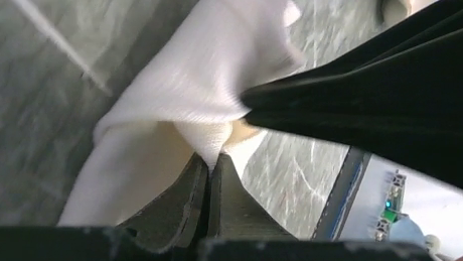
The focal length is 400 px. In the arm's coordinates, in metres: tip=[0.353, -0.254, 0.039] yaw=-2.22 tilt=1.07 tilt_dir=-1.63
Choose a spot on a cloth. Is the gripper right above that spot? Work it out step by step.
Cloth: pixel (181, 110)
Where the gripper would land: (159, 143)
Gap right in the image ≈ -0.021 m, after correcting for the viewing angle (in raw pixels, the point is right of the landing spot)
Gap up in the image ≈ 0.027 m
Image right, in the arm's axes = (cos(yaw), sin(yaw)) = (cos(-2.22), sin(-2.22)) = (-0.605, -0.797)
Image up, in the arm's axes = (-sin(yaw), cos(yaw)) = (0.797, -0.605)
Move = gap right * image right + gap up * image up = -0.021 * (-0.605, -0.797) + 0.027 * (0.797, -0.605) = (0.034, 0.000) m
Target = tip + move = (0.353, -0.254) + (0.034, 0.000) = (0.387, -0.254) m
Distance to move = sqrt(0.034^2 + 0.000^2) = 0.034 m
Lined up (within 0.02 m)? 0.034 >= 0.02, so no
